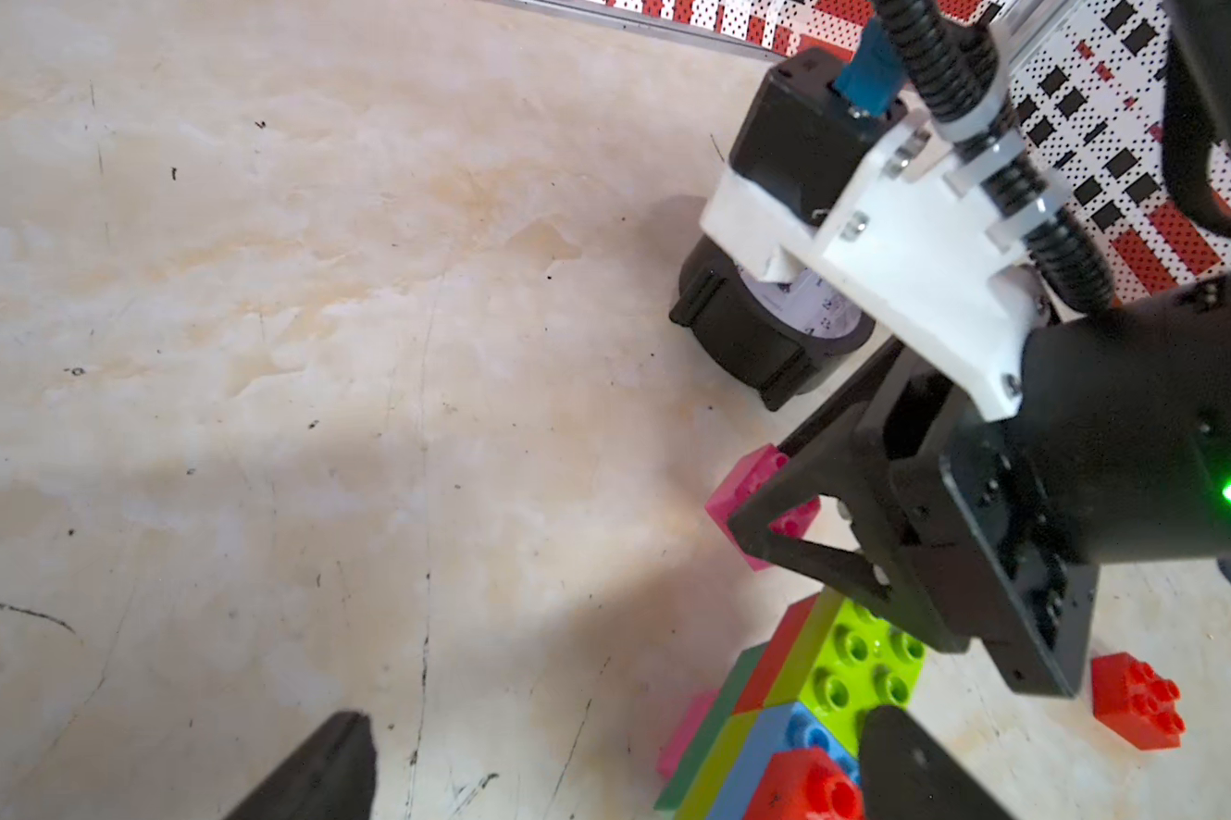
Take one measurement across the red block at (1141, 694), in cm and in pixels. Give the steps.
Actual size ≈ 3.6 cm
Endpoints: (1116, 731), (1156, 674)
Size in the image = √((1156 - 1116)² + (731 - 674)²) = 70 px
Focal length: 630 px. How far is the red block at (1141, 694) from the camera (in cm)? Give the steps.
Distance from the camera = focal length × actual size / size in the image = 630 × 3.6 / 70 = 32.4 cm
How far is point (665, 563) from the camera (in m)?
0.270
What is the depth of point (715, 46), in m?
0.536
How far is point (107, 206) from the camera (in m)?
0.250
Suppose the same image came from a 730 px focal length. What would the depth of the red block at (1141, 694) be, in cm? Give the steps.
Distance from the camera = focal length × actual size / size in the image = 730 × 3.6 / 70 = 37.5 cm
